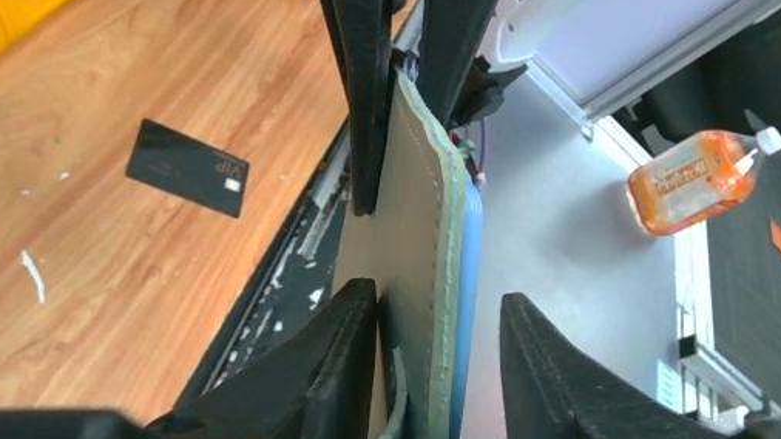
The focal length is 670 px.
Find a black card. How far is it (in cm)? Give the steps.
Location: (175, 164)
Endpoints: (134, 146), (245, 189)
Size in the image = √((245 − 134)² + (189 − 146)²) = 119 px
Actual size ≈ 8.4 cm
Distance = focal length × actual size / size in the image = 670 × 8.4 / 119 = 47.3 cm
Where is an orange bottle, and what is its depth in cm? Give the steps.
Location: (698, 180)
Endpoints: (634, 210), (779, 137)
Size in the image = √((779 − 634)² + (210 − 137)²) = 162 px
Actual size ≈ 20.0 cm
Distance = focal length × actual size / size in the image = 670 × 20.0 / 162 = 82.7 cm
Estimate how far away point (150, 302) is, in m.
0.428
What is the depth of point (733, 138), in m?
0.843
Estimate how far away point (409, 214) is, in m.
0.127
